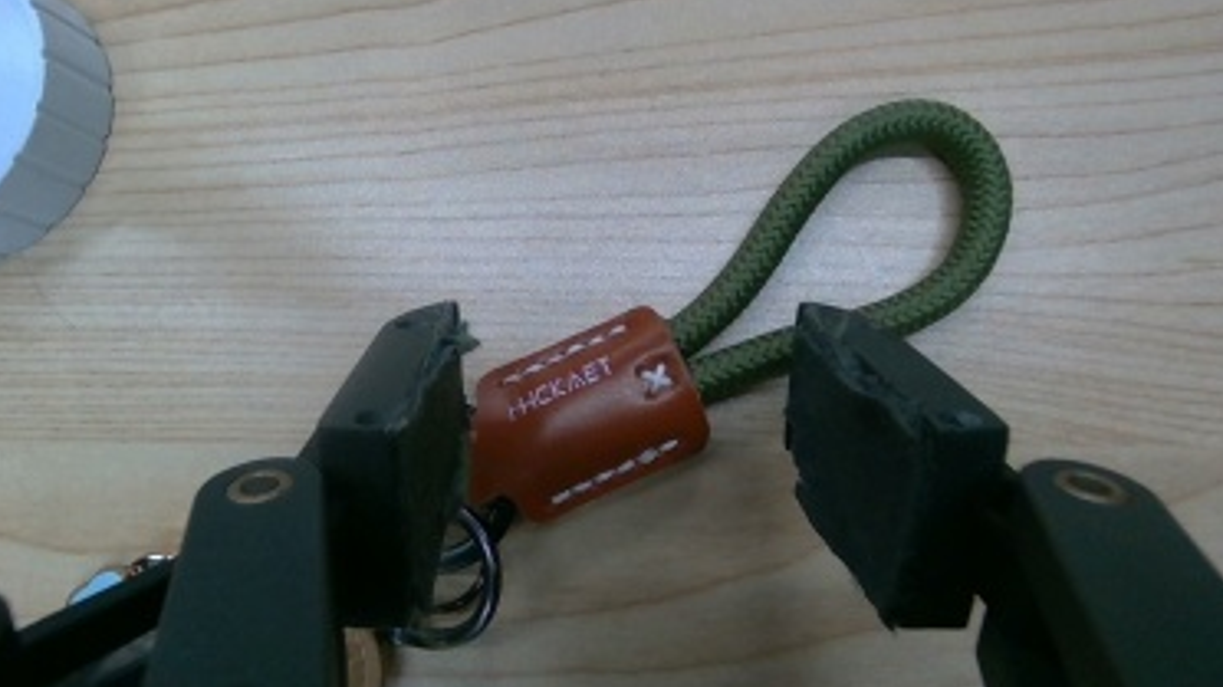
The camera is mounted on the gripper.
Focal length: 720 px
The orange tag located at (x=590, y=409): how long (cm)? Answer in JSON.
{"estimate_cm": 3.7}

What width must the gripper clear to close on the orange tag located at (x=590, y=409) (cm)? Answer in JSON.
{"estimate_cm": 2.5}

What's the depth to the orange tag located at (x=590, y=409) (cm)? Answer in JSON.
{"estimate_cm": 11.1}

